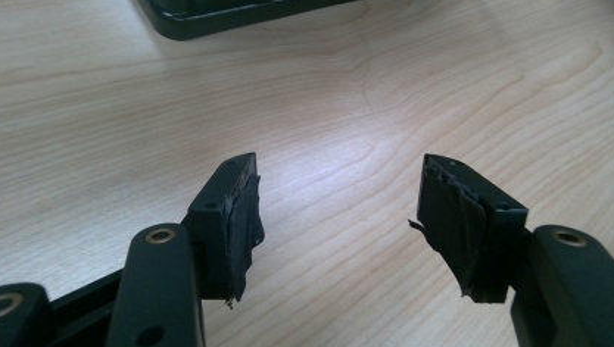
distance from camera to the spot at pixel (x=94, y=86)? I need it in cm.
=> Looks like 14.0cm.
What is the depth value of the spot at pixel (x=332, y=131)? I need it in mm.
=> Roughly 167mm from the viewpoint.
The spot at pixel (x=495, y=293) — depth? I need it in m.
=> Somewhere near 0.077m.
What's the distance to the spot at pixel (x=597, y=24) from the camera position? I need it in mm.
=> Roughly 316mm from the viewpoint.
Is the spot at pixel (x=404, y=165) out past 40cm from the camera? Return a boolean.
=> False
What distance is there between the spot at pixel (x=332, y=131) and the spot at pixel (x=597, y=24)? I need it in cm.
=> Looks like 33.8cm.
